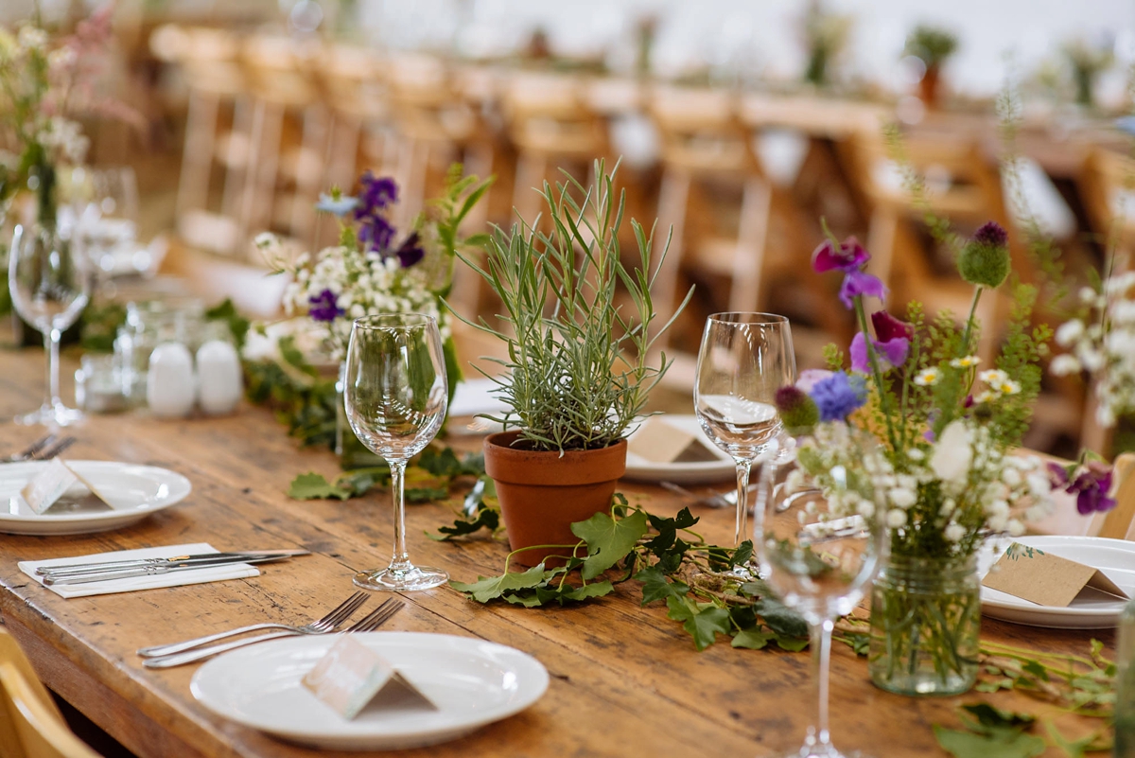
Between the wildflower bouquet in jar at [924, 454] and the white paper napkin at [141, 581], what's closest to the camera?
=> wildflower bouquet in jar
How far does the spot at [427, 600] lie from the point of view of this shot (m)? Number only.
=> 1.43
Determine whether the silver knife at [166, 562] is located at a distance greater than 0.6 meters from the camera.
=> yes
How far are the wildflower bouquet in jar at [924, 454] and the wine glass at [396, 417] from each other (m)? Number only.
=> 0.41
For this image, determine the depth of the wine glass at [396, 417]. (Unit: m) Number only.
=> 1.43
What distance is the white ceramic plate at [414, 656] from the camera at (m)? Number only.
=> 1.29
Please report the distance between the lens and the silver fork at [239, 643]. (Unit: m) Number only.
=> 1.32
